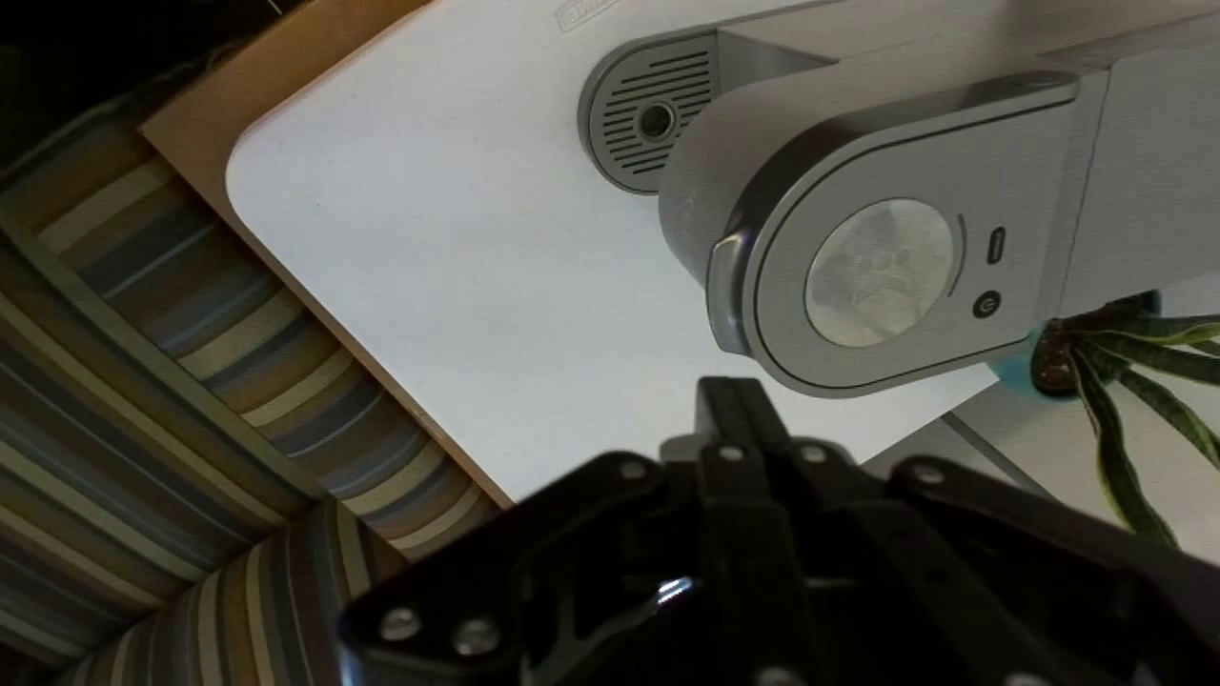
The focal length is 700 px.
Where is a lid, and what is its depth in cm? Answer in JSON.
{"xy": [885, 268], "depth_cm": 26.5}
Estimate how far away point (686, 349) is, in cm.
65.9
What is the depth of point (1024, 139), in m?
0.259
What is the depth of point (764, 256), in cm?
25.0
